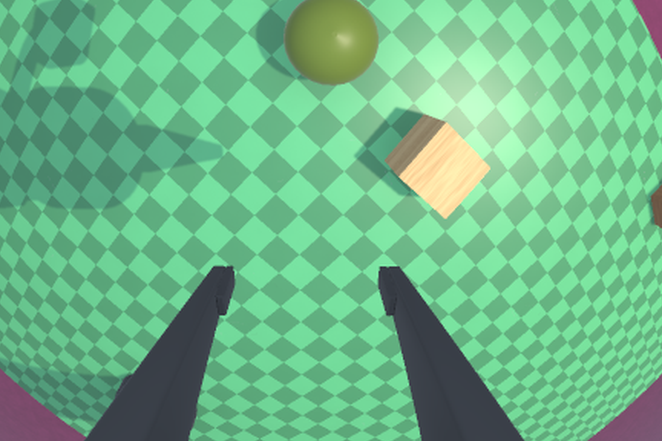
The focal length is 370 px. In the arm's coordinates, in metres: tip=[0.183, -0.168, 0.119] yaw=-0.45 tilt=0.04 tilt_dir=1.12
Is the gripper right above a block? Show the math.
Block: pixel (437, 164)
Going straight down, the gripper lands at: (306, 164)
Error right in the picture ≈ 0.080 m
Error up in the picture ≈ 0.012 m
Picture right, in the arm's axes = (cos(yaw), sin(yaw)) = (cos(-0.45), sin(-0.45)) = (0.900, -0.435)
Picture up, in the arm's axes = (-sin(yaw), cos(yaw)) = (0.435, 0.900)
Move = error right × picture right + error up × picture up = 0.080 × (0.900, -0.435) + 0.012 × (0.435, 0.900) = (0.077, -0.024) m
Goal = tip + move = (0.183, -0.168) + (0.077, -0.024) = (0.260, -0.192) m
Length of the move = √(0.077² + (-0.024)²) = 0.081 m
Lined up (within 0.02 m)? 0.081 ≥ 0.02, so no
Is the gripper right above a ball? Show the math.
Ball: pixel (331, 39)
Going straight down, the gripper lands at: (306, 164)
Error right in the picture ≈ 0.014 m
Error up in the picture ≈ 0.082 m
Picture right, in the arm's axes = (cos(yaw), sin(yaw)) = (cos(-0.45), sin(-0.45)) = (0.900, -0.435)
Picture up, in the arm's axes = (-sin(yaw), cos(yaw)) = (0.435, 0.900)
Move = error right × picture right + error up × picture up = 0.014 × (0.900, -0.435) + 0.082 × (0.435, 0.900) = (0.048, 0.068) m
Goal = tip + move = (0.183, -0.168) + (0.048, 0.068) = (0.231, -0.100) m
Length of the move = √(0.048² + 0.068²) = 0.083 m
Lined up (within 0.02 m)? 0.083 ≥ 0.02, so no
